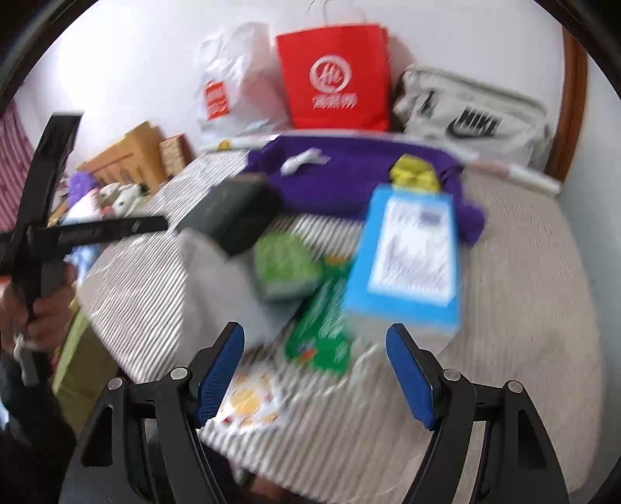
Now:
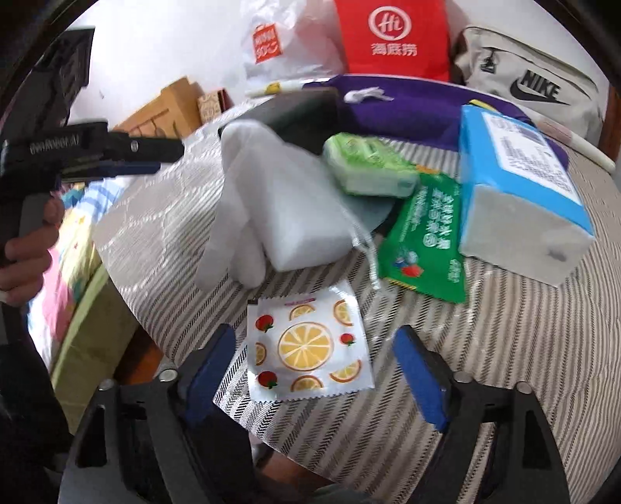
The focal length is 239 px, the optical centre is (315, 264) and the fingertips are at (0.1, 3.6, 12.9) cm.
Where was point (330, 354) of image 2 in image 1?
[259, 407]
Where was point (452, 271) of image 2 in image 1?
[339, 352]
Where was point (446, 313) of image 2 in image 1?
[333, 383]
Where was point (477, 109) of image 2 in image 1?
[388, 190]
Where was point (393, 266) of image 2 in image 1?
[295, 354]
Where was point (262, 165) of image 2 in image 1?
[207, 289]
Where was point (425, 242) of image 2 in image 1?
[320, 333]
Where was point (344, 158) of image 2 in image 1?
[263, 268]
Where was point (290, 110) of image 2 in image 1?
[229, 211]
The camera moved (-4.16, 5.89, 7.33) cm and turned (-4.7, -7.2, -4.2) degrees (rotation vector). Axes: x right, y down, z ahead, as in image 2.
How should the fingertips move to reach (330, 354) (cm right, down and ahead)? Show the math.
In image 1: (259, 407)
Lens distortion: too large to triangulate
Depth by eye ≈ 12.0 cm
Right of the camera ≈ 0.8 cm
Down from the camera ≈ 4.8 cm
Offset = (right, down, depth) - fingertips = (0.8, 4.8, 12.0) - (0.1, 3.6, 12.9) = (0.7, 1.2, -0.9) cm
Is that point where the fingertips would close? yes
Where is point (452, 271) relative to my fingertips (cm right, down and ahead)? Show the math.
In image 1: (339, 352)
Lens distortion: too large to triangulate
Depth by eye ≈ 12.5 cm
Right of the camera ≈ 8.1 cm
Down from the camera ≈ 0.4 cm
Offset = (right, down, depth) - fingertips = (8.1, 0.4, 12.5) - (0.1, 3.6, 12.9) = (8.0, -3.2, -0.4) cm
Is that point where the fingertips would close? no
